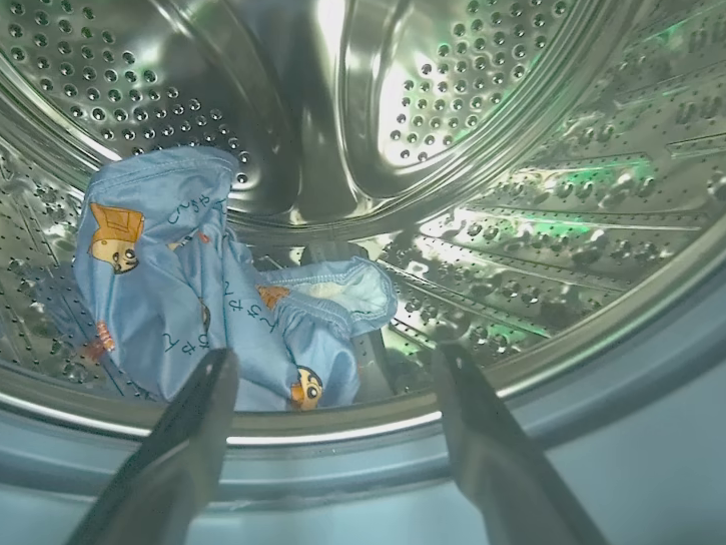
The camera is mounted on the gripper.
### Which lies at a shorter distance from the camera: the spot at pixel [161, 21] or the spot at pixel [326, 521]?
The spot at pixel [326, 521]

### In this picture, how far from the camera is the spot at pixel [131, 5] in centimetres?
33.6cm

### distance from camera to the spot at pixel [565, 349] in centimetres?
18.1cm

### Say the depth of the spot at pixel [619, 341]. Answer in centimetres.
16.7cm

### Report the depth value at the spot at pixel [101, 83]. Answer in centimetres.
35.5cm

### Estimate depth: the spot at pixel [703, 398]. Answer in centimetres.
14.2cm

